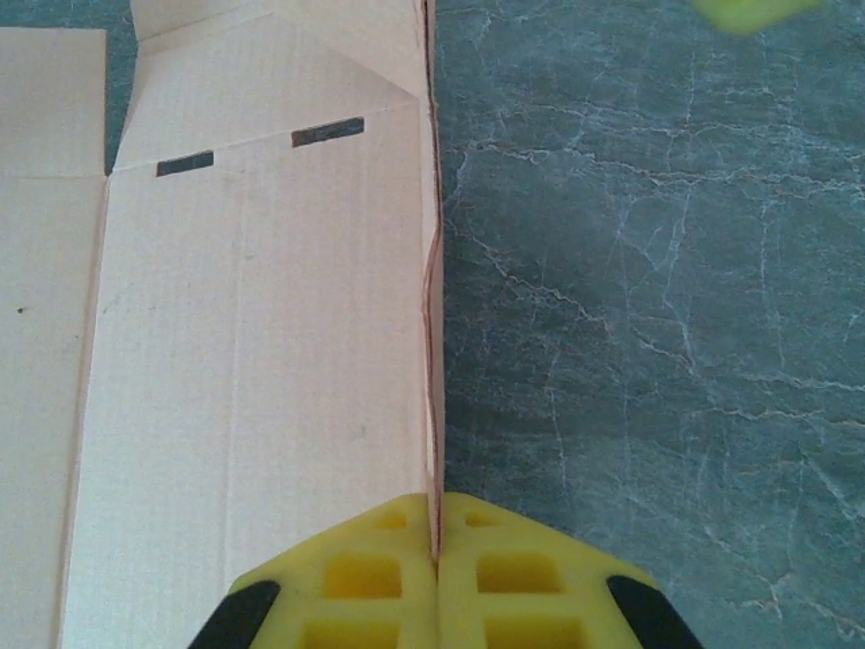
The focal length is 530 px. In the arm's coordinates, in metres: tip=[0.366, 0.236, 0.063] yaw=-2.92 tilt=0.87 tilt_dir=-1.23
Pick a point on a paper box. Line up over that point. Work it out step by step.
Paper box: pixel (220, 310)
Spot straight below the gripper: (464, 527)
Offset right in the image ~ -0.056 m
Offset up in the image ~ 0.050 m
Image right, in the arm's axes = (cos(yaw), sin(yaw)) = (cos(-2.92), sin(-2.92)) = (-0.976, -0.220)
Image up, in the arm's axes = (-sin(yaw), cos(yaw)) = (0.220, -0.976)
Move = offset right * image right + offset up * image up = -0.056 * (-0.976, -0.220) + 0.050 * (0.220, -0.976) = (0.066, -0.036) m
New position = tip + move = (0.366, 0.236) + (0.066, -0.036) = (0.432, 0.200) m
Length of the move = sqrt(0.066**2 + (-0.036)**2) = 0.075 m
Lined up to begin with (within 0.02 m)? 0.075 >= 0.02, so no
